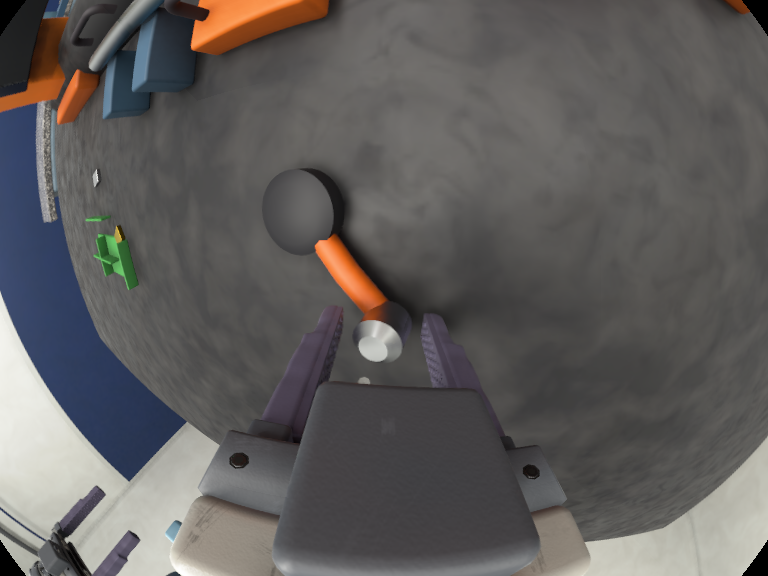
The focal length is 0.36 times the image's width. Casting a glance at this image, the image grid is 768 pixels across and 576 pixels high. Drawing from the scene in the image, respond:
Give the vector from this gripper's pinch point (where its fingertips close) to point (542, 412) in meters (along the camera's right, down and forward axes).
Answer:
(0.122, 0.074, 0.005)

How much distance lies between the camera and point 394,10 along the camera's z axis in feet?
0.32

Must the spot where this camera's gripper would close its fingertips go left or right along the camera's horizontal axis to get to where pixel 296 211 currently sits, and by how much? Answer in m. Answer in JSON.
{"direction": "left", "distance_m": 0.048}

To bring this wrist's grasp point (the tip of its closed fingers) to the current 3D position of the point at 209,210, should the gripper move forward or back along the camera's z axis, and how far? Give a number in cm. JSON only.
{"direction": "forward", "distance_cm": 2.6}

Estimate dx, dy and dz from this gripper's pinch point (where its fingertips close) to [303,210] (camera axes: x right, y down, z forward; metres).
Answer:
(-0.044, -0.064, -0.023)

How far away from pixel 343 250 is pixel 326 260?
0.44 inches

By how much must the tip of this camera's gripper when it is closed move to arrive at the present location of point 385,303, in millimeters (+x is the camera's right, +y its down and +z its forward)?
(2, -12, -11)

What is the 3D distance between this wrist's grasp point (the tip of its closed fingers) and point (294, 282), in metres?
0.07

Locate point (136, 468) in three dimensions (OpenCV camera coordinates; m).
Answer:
(-2.965, 2.162, 1.838)

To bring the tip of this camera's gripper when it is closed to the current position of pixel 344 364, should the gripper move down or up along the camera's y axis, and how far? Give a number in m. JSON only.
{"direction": "down", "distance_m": 0.039}

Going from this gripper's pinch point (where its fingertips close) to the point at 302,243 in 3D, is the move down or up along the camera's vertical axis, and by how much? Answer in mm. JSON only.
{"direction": "up", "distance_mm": 47}

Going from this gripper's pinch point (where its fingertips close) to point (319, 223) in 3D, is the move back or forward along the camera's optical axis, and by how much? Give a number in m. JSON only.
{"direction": "back", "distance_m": 0.022}

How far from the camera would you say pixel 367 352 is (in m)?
0.14

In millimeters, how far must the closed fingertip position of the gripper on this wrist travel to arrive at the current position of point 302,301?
67

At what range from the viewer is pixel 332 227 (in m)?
0.15

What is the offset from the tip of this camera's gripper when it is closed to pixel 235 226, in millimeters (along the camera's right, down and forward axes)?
(-114, -69, 23)

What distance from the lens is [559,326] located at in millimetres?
144

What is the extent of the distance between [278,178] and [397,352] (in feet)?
0.39

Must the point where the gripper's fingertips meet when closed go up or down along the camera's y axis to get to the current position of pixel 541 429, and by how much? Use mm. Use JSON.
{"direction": "down", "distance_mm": 94}
